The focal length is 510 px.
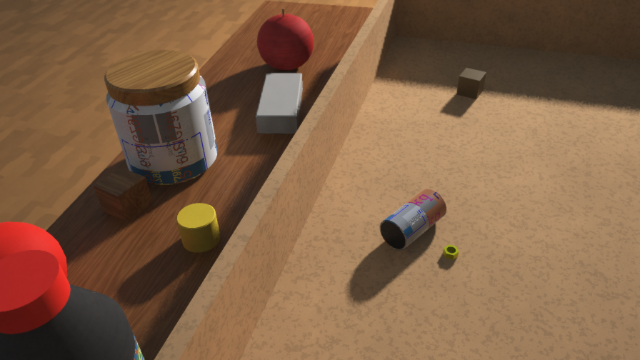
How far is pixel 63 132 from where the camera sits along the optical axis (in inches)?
65.26

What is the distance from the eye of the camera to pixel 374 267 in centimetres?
37.4

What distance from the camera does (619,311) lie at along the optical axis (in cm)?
33.8

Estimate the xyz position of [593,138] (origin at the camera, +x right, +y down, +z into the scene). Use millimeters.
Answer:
(263, -40, 494)

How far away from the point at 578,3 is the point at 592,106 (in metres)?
0.147

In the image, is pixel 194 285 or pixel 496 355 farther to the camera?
pixel 194 285

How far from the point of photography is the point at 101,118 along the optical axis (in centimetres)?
171.7

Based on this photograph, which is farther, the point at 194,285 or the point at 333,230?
the point at 333,230

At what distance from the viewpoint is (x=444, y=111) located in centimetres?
54.1

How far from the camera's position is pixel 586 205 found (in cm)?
42.0

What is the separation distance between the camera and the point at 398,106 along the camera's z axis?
0.551 meters

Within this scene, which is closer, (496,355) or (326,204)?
(496,355)

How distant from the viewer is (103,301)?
22.5 cm

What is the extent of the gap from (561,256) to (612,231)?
55 mm

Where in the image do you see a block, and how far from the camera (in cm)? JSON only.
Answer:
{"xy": [280, 103], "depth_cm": 52.4}

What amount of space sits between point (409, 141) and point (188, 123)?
0.685 ft

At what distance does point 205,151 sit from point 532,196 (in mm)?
284

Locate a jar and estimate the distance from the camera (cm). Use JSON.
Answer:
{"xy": [161, 116], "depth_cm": 41.0}

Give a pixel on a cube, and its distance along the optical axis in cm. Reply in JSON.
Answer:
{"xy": [471, 83], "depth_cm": 55.0}

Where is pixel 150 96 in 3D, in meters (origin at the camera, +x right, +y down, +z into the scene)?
(-0.132, -0.066, 0.401)

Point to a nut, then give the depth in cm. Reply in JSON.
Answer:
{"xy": [451, 249], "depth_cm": 38.3}
